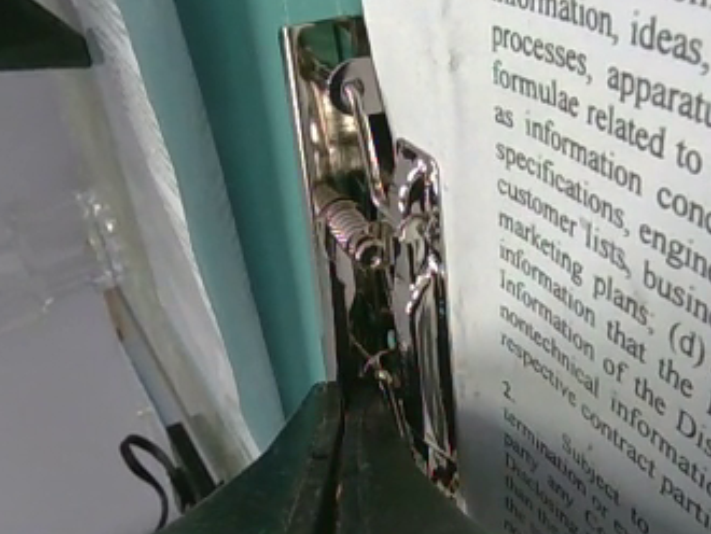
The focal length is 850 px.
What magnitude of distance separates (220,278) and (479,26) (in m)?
0.15

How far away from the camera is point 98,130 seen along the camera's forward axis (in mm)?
419

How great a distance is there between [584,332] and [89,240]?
497 mm

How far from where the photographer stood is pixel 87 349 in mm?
701

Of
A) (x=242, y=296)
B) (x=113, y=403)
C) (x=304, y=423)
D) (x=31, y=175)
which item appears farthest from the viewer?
(x=113, y=403)

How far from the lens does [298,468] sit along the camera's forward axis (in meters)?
0.10

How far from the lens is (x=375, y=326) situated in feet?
0.46

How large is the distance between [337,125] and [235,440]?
251 mm

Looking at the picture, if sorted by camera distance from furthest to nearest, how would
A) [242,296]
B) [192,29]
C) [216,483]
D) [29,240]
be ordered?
[29,240] → [216,483] → [242,296] → [192,29]

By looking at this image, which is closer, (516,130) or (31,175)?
(516,130)

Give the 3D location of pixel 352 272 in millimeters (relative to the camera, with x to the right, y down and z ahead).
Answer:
(0, 1, 136)

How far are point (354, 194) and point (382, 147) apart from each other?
0.01m

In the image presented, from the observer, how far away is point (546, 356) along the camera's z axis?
9.7 centimetres

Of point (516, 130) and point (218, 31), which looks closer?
point (516, 130)

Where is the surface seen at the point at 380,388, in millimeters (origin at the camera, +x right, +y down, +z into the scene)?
(4, 20, 140)

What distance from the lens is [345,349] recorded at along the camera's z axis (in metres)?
0.14

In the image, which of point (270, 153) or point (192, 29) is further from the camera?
point (192, 29)

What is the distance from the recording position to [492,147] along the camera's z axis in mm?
92

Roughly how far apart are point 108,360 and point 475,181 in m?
0.66

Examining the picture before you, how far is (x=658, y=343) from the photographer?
7.9 centimetres

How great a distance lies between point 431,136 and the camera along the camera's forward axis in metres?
0.10

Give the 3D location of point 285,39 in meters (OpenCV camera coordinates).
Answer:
(-0.010, -0.033, 0.126)
